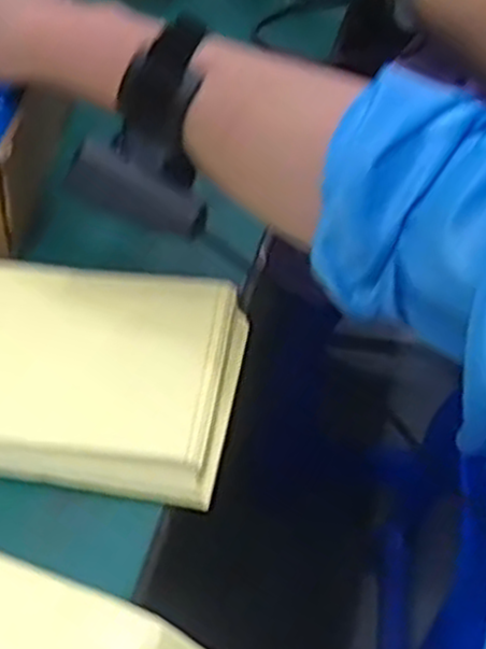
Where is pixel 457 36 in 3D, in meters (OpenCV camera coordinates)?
(0.157, -0.211, 0.614)

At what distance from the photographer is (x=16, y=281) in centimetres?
43.8

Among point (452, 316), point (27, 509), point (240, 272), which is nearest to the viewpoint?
point (452, 316)

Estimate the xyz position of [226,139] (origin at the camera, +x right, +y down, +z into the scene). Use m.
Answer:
(-0.008, -0.086, 0.390)

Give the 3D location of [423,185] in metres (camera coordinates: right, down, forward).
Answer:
(0.071, -0.055, 0.330)

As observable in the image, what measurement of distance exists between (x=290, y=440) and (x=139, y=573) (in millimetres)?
841

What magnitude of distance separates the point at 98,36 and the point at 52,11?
0.031m

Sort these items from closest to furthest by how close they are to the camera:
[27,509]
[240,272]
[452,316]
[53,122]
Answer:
1. [452,316]
2. [27,509]
3. [240,272]
4. [53,122]

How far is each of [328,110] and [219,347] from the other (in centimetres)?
12.4

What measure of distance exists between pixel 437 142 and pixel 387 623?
0.777 meters

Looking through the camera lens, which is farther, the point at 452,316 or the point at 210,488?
the point at 210,488

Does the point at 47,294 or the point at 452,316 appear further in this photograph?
the point at 47,294

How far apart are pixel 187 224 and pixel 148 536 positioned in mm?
152

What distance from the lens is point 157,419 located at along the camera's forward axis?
39.9 centimetres

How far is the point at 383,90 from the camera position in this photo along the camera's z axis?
0.350 metres

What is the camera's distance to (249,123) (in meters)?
0.385

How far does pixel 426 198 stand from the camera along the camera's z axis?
13.09 inches

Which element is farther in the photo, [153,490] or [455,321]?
[153,490]

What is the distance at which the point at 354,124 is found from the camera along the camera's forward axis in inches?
13.94

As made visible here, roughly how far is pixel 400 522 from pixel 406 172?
73.3cm

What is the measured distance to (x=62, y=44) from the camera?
1.325 ft

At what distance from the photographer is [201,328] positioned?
0.415 meters

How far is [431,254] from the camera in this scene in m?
0.323
